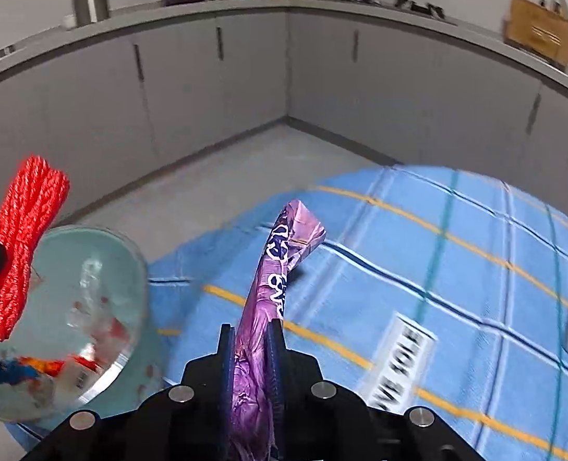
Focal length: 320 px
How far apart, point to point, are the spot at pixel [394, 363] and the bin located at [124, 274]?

11.0in

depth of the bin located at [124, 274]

12.4in

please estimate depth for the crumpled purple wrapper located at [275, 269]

6.1in

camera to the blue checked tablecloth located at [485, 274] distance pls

9.9in

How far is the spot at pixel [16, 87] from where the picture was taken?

27.3in

